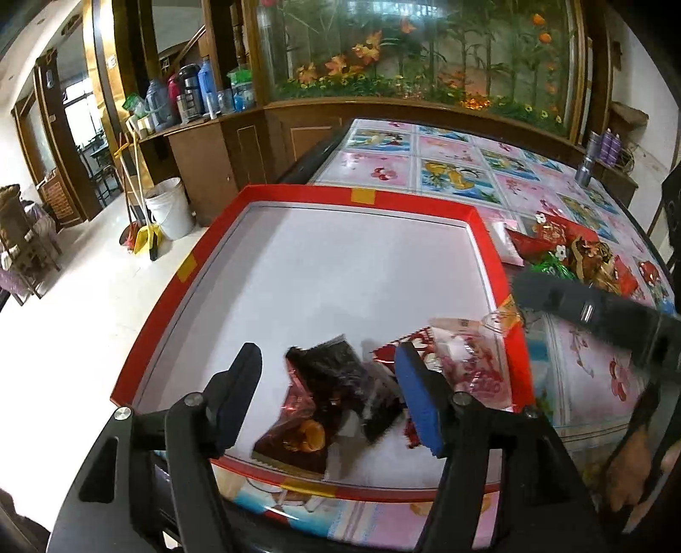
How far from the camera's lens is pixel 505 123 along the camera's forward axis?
91.5 cm

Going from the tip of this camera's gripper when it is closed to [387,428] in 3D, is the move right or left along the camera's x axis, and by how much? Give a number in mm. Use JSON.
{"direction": "right", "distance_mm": 33}

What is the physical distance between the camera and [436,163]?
39.4cm

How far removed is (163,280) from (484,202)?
1.577 m

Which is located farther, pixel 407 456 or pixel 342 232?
pixel 342 232

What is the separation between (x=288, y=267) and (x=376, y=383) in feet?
0.413

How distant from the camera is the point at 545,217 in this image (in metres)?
0.236

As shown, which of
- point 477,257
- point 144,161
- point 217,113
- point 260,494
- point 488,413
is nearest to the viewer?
point 488,413

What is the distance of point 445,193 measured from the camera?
0.319 meters

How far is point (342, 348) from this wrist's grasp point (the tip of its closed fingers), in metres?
0.020

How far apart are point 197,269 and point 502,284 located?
0.831 ft

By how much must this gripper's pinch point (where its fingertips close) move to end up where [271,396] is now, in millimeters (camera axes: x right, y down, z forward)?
(-34, 37, 16)

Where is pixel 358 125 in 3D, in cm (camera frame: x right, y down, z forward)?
(7.3, -36.9, 55.1)

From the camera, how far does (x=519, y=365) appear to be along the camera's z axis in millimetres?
129

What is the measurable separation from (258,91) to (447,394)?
58.84 inches

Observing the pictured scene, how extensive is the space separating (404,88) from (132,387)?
145.1 cm

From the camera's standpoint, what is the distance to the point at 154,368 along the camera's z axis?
0.153 meters

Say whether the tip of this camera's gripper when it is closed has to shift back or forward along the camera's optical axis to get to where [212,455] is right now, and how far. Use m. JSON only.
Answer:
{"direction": "back", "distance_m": 0.073}

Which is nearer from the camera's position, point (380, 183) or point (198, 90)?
point (380, 183)

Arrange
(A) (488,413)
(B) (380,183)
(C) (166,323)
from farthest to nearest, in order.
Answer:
(B) (380,183) → (C) (166,323) → (A) (488,413)

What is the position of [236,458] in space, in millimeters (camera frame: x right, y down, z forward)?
(-53, 104, 119)

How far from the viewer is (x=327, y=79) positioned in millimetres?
1037

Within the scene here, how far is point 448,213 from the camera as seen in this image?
249mm

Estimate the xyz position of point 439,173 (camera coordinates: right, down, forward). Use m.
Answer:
(0.176, -0.167, 0.366)

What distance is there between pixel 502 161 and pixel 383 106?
85.5 cm

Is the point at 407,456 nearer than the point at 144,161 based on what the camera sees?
Yes

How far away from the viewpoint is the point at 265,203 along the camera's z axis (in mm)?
288
